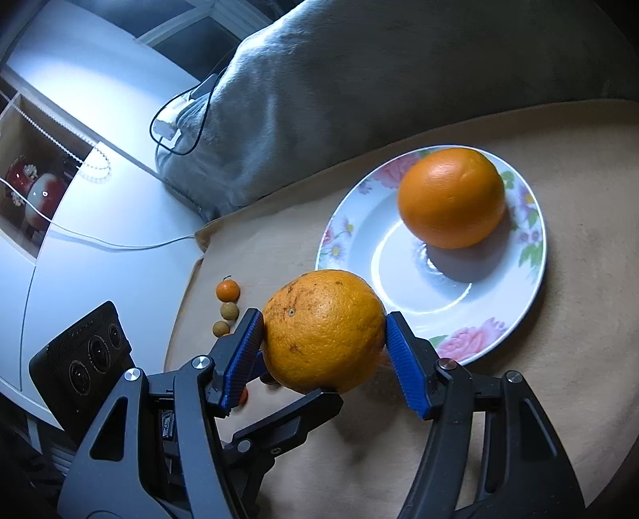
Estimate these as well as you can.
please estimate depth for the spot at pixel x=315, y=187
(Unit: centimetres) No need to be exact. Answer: Approximately 32 cm.
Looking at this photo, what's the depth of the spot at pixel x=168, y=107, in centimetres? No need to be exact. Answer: Estimated at 30 cm.
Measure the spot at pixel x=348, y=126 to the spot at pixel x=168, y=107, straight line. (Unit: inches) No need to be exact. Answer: The distance is about 13 in.
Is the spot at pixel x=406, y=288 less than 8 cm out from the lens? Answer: no
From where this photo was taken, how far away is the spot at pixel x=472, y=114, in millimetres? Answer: Close to 174 mm.
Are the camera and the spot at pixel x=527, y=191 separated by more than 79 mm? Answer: yes
